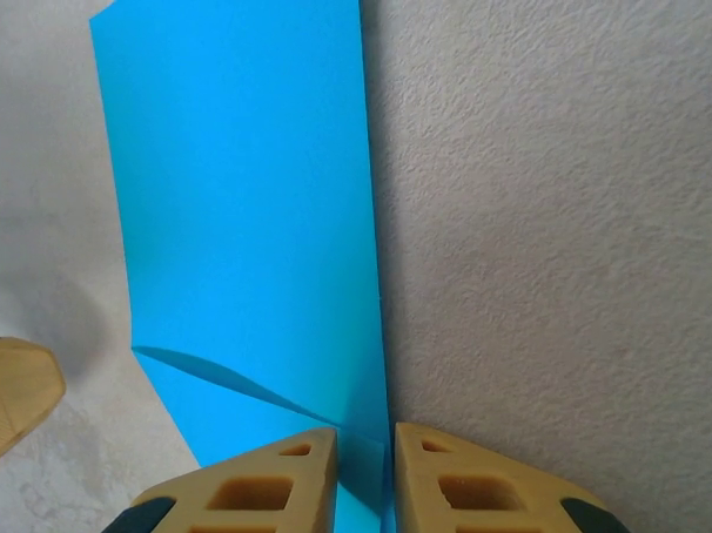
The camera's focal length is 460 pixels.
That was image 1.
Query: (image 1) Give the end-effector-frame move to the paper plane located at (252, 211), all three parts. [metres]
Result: left: 0.027 meters, up: 0.039 meters, forward: 0.032 meters
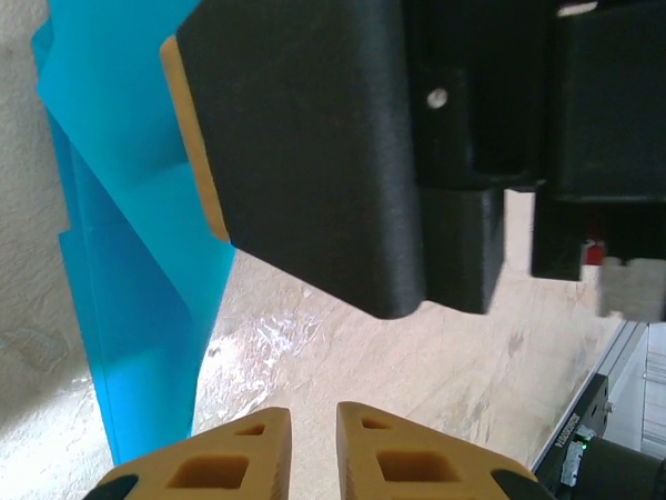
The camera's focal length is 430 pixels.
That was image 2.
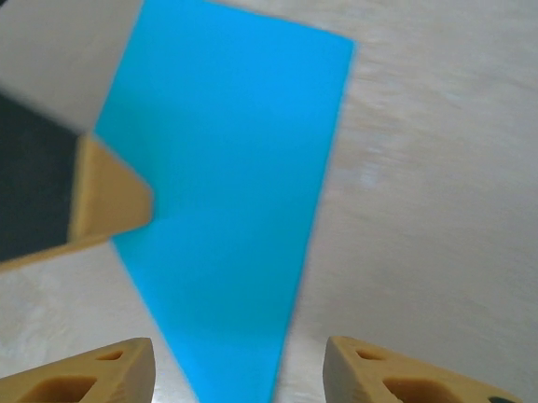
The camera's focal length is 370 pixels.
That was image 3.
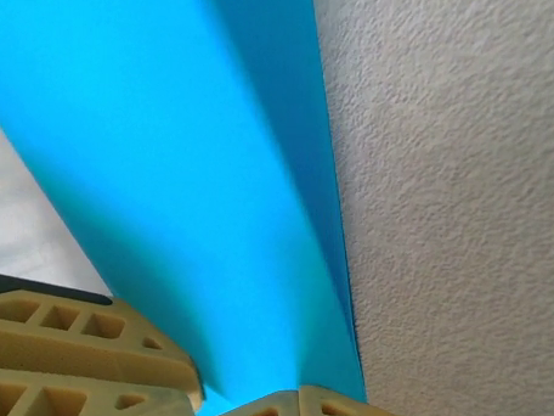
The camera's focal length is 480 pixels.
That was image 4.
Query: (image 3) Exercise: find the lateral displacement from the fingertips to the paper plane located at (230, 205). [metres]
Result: left: 0.005 meters
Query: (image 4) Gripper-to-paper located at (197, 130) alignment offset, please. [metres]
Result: left: 0.016 meters, up: 0.055 meters
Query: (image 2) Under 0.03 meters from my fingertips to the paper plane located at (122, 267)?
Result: no
